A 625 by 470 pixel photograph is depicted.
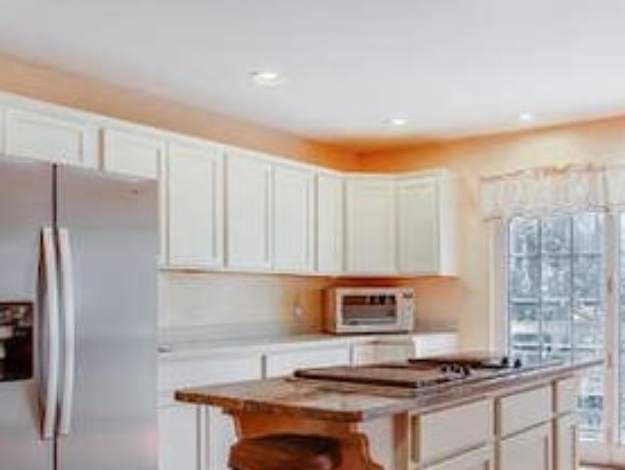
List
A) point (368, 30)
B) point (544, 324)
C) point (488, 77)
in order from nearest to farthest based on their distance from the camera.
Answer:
point (368, 30) < point (488, 77) < point (544, 324)

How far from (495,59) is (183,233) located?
6.62 feet

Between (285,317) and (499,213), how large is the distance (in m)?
1.77

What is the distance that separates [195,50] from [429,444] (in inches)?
94.6

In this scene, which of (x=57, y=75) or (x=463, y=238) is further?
(x=463, y=238)

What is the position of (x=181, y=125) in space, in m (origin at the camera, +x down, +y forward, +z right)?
(-0.69, 4.89, -0.81)

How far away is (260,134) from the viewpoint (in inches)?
214

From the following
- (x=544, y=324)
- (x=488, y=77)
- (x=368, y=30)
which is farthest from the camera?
(x=544, y=324)

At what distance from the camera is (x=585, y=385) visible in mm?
4781

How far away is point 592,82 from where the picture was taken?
4.04m

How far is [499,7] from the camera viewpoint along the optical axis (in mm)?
3082

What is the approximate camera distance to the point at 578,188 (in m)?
4.88

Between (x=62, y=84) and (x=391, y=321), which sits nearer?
(x=62, y=84)

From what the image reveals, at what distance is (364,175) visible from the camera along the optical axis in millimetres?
5662

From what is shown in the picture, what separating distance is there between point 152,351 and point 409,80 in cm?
202

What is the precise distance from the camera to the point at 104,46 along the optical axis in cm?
377

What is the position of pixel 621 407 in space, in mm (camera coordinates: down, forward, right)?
(1171, 4627, 2108)

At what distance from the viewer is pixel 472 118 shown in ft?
16.3

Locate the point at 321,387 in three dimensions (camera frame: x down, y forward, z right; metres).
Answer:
(0.51, 2.40, 0.04)

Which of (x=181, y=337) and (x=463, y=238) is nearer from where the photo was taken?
(x=181, y=337)

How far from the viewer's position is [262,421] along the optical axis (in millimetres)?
2402

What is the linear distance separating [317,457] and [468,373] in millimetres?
789

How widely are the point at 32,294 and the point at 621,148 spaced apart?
3693 mm
